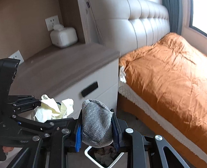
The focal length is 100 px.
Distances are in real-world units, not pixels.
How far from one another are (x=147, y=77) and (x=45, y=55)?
2.095ft

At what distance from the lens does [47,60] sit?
381 mm

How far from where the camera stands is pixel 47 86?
0.850ft

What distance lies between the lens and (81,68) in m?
0.304

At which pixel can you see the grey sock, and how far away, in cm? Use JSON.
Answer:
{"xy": [96, 122], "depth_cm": 9.1}

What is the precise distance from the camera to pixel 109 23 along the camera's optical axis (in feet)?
1.827

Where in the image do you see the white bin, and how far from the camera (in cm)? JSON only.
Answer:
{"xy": [105, 167], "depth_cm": 44.6}

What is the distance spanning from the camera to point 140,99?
605 mm

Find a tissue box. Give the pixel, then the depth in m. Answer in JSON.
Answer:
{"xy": [63, 36], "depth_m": 0.412}

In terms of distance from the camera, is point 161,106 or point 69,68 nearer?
point 69,68

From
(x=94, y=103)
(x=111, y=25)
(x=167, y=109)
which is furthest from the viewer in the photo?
(x=111, y=25)

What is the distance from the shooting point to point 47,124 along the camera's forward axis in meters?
0.115

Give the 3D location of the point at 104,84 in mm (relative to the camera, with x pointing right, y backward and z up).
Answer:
(4, -419, -3)

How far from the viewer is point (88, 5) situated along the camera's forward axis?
0.483 m

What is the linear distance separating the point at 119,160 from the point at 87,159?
0.297m

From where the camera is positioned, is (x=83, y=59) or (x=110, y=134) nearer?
(x=110, y=134)

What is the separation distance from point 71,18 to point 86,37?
14.3cm

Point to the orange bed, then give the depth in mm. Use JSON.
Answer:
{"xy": [177, 82], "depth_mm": 578}

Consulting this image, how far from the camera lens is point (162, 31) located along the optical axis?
1.086m

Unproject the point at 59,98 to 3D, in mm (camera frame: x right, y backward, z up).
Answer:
(-131, -272, -43)

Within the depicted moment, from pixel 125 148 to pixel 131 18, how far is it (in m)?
0.861
